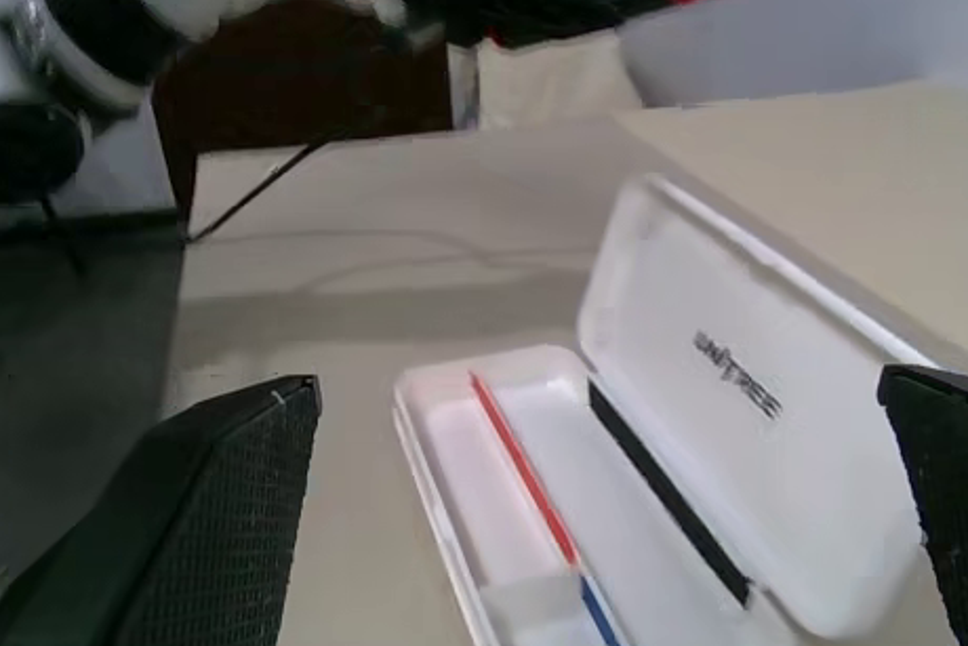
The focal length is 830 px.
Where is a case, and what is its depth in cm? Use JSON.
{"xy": [712, 455], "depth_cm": 28.6}
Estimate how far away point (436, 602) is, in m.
0.27
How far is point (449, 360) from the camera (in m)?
0.40
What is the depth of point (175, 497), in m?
0.07
